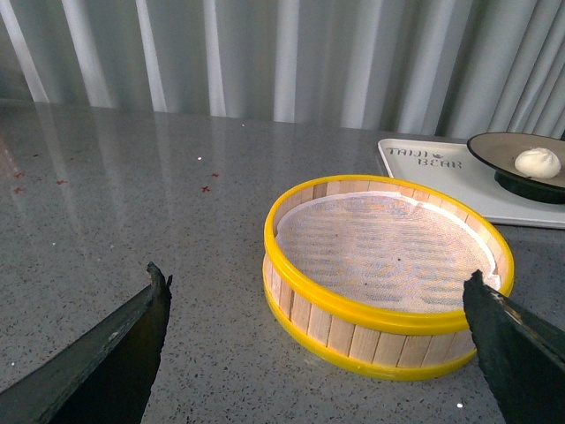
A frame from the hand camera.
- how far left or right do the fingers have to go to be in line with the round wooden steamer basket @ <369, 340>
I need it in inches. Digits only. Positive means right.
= 2.1
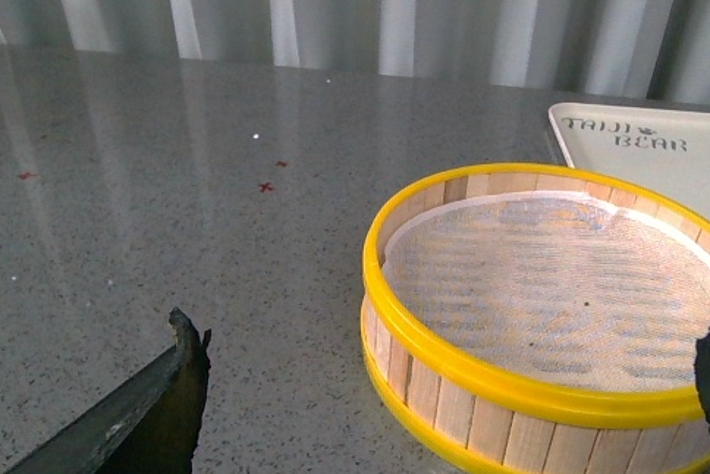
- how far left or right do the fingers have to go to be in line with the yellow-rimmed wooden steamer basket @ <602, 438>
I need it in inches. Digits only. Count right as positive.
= 3.1
